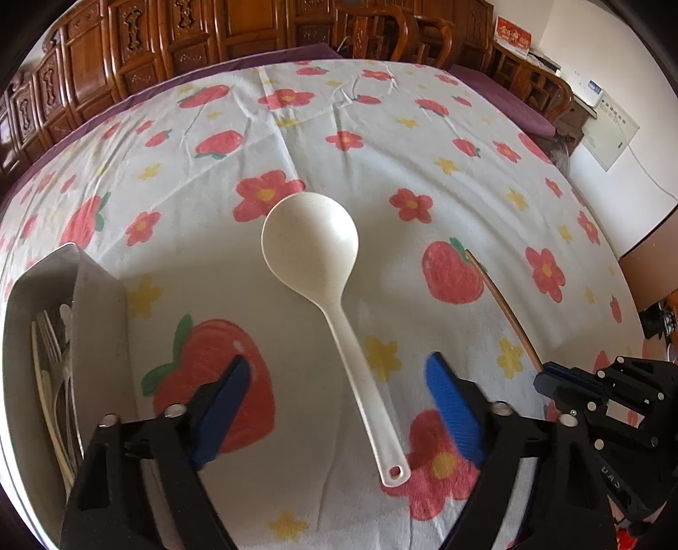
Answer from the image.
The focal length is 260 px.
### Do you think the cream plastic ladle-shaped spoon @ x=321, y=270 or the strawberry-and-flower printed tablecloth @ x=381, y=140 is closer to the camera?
The cream plastic ladle-shaped spoon.

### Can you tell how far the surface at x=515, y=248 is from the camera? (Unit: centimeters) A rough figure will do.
18 cm.

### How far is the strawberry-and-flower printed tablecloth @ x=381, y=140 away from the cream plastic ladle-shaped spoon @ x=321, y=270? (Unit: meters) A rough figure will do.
0.16 m.

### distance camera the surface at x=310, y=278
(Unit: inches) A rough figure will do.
6 in.

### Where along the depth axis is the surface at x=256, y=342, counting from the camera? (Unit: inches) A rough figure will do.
5 in.

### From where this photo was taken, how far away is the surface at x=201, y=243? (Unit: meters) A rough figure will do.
0.16 m.

